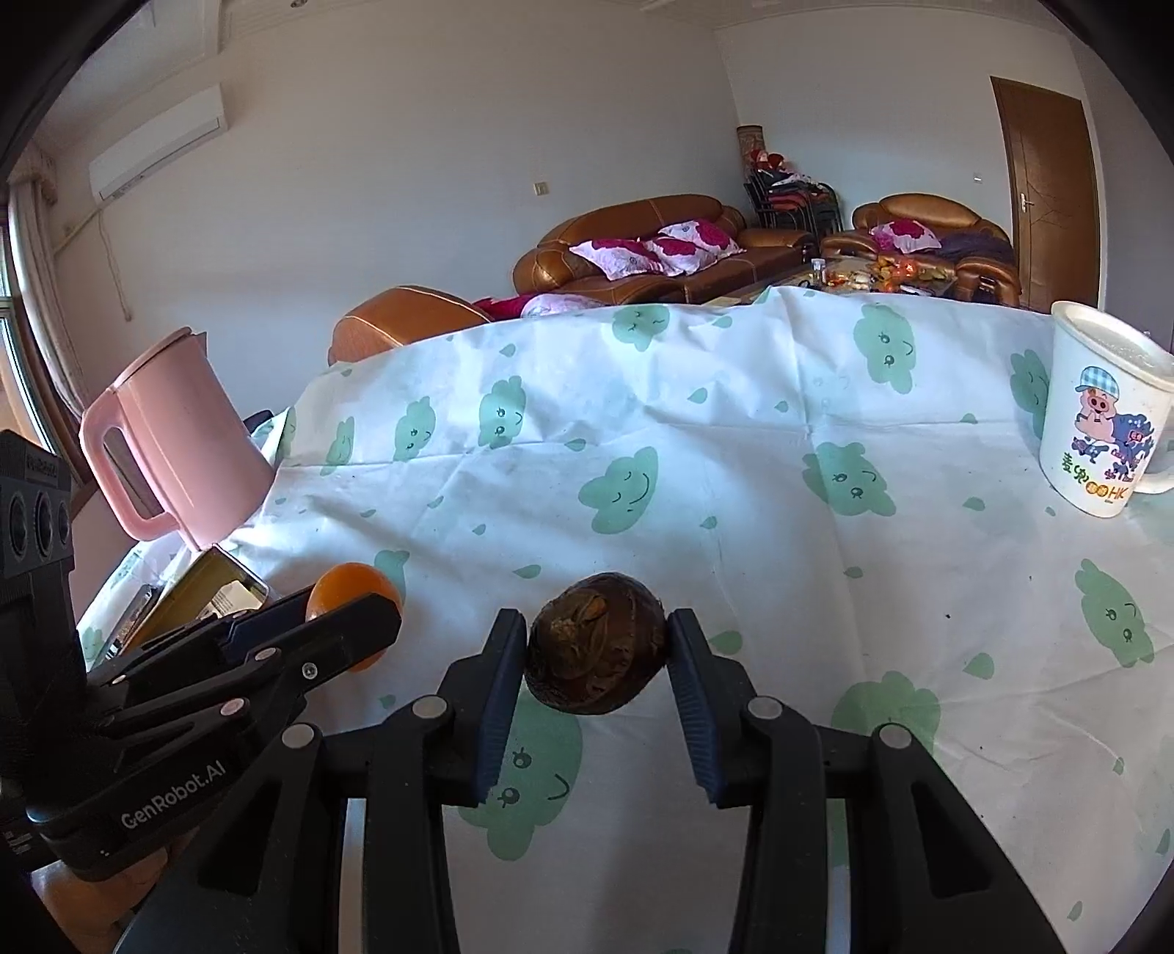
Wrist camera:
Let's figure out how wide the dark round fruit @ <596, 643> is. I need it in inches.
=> 1.6 in
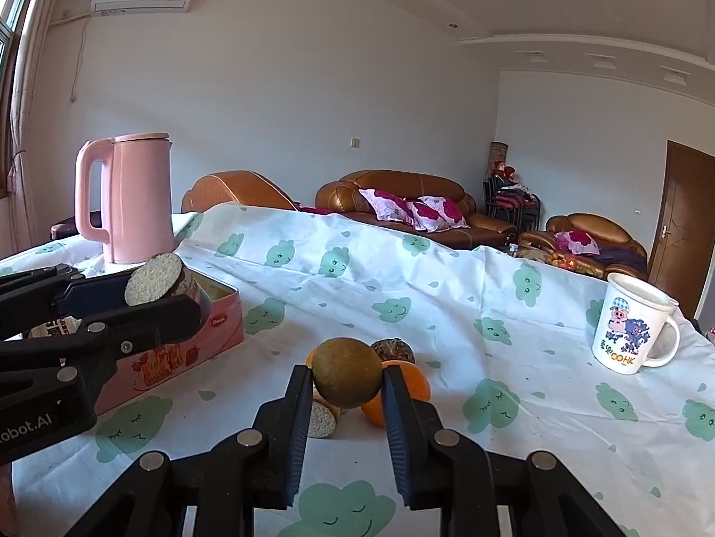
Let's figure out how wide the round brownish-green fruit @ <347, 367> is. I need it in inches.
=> 1.0 in
